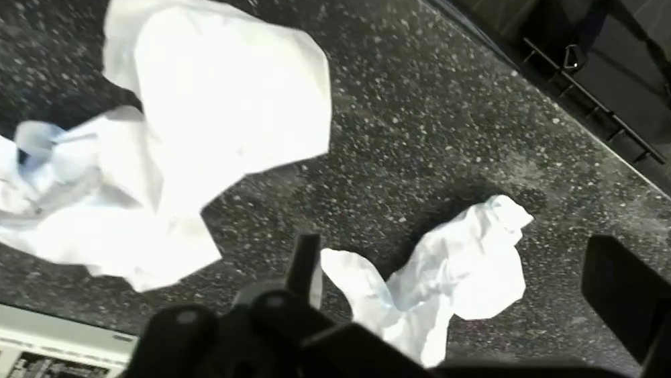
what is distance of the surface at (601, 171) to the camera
14.7 inches from the camera.
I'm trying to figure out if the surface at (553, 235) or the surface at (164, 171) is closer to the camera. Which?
It looks like the surface at (164, 171) is nearer.
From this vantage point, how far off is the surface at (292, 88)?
Approximately 10.6 inches.
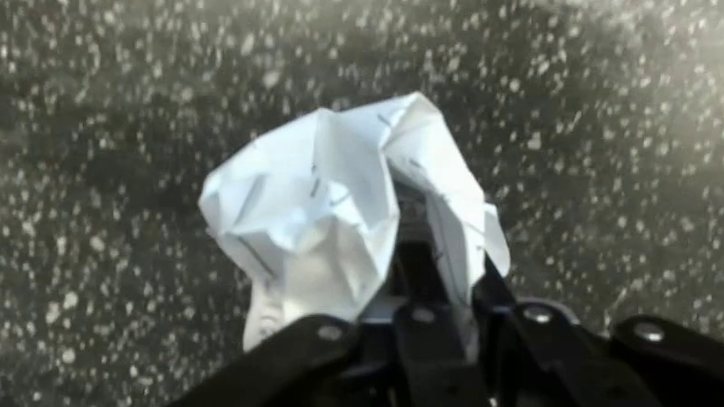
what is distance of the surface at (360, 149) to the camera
5.5 inches from the camera.
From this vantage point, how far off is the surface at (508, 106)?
Approximately 6.6 inches.
